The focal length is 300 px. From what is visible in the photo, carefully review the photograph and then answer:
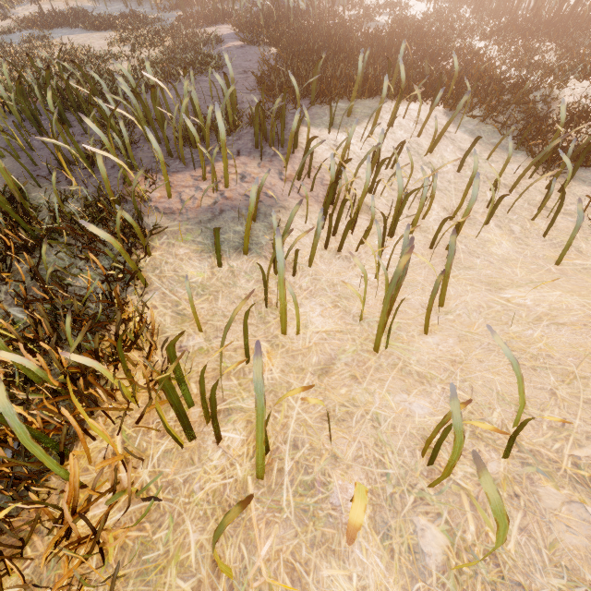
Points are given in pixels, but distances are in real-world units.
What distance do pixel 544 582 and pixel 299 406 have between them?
1575 mm

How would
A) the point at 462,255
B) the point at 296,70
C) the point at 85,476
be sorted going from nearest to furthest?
1. the point at 85,476
2. the point at 462,255
3. the point at 296,70

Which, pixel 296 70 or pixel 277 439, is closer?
pixel 277 439

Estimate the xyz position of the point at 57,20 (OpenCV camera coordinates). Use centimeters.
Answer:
(-1182, -1365, 1469)

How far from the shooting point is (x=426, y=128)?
6.34m

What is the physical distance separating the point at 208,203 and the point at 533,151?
611cm

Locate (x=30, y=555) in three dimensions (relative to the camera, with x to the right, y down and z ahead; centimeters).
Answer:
(-153, 150, 171)

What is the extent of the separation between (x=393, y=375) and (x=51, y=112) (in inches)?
233

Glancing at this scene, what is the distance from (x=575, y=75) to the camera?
660 centimetres

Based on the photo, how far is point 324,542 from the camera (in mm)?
1617

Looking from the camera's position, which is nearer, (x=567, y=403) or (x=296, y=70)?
(x=567, y=403)

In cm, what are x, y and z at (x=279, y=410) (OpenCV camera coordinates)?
(-13, 89, 229)

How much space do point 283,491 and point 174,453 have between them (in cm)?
81

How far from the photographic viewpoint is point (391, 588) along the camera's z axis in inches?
58.4

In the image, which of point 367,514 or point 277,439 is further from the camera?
point 277,439

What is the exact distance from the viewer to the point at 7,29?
46.2 ft

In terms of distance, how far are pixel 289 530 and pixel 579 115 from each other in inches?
346

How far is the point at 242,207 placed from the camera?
4.45m

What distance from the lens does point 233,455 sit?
2006 mm

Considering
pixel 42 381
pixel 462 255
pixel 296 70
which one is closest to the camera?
pixel 42 381

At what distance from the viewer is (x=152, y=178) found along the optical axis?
14.4 feet

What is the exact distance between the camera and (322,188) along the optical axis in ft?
17.0

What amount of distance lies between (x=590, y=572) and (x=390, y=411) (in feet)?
3.91
